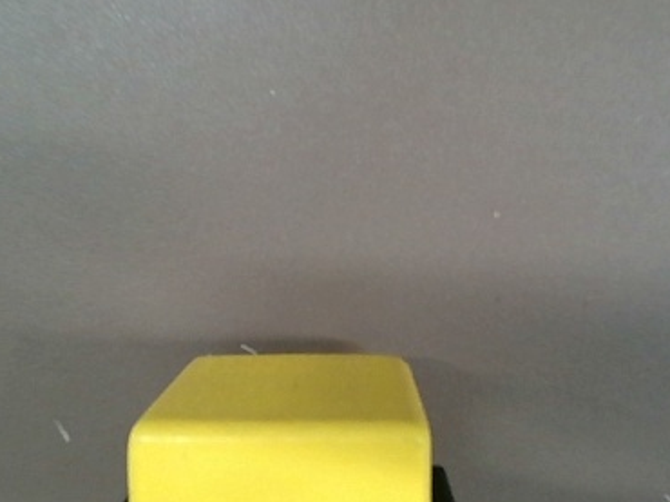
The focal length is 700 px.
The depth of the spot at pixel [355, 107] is 16.8 centimetres.
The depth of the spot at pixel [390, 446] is 11.2 centimetres.
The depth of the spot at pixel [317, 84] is 16.8 centimetres.
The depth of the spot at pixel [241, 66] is 16.8 centimetres.
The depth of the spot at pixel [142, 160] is 17.2 centimetres.
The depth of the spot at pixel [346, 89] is 16.8 centimetres.
